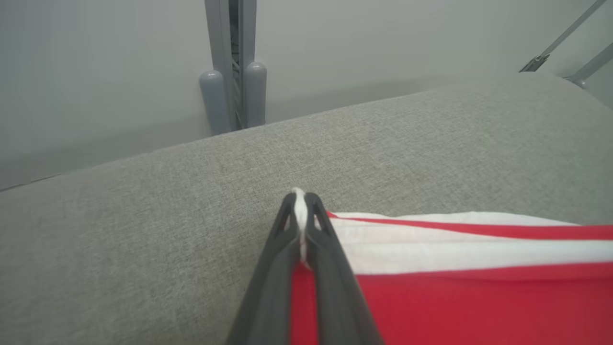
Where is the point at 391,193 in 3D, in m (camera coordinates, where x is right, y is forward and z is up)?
(0.057, 0.159, -0.007)

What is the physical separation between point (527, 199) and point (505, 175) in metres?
0.025

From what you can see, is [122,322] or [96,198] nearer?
[122,322]

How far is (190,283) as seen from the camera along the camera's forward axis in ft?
0.347

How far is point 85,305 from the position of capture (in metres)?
0.093

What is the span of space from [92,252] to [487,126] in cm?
32.8

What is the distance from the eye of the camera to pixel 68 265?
0.100 metres

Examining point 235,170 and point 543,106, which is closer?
point 235,170

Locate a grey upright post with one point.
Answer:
[234,96]

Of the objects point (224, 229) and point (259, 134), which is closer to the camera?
point (224, 229)

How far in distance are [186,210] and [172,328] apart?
0.056 meters

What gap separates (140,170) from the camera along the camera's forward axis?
0.136m

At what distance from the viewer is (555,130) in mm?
258

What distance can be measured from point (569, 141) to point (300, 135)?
0.304m

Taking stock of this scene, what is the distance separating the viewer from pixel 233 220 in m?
0.128

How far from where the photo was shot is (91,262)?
0.103 m

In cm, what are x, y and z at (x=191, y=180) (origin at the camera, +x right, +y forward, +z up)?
(-6.8, 13.8, 0.1)

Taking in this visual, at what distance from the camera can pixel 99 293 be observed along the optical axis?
0.317 ft
